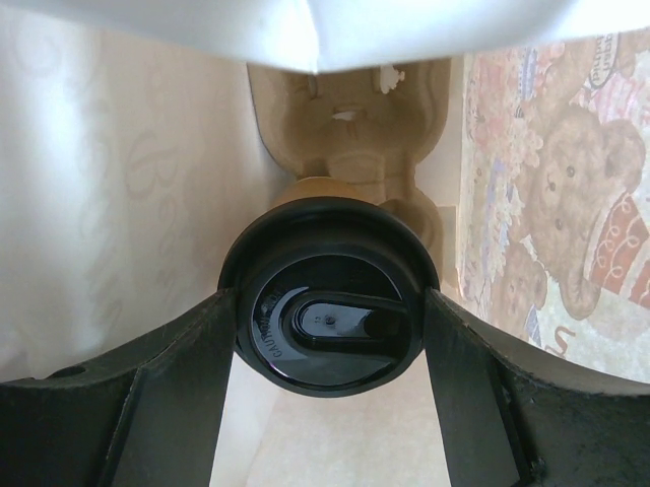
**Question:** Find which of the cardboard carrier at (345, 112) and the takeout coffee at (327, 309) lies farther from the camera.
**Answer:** The cardboard carrier.

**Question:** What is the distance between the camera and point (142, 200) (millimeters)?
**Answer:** 132 millimeters.

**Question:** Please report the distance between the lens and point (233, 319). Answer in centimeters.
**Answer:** 14.0 centimeters.

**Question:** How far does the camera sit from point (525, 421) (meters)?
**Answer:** 0.071 meters.

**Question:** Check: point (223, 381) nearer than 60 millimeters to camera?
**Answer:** Nope.

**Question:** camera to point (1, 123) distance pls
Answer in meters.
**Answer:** 0.085 meters.

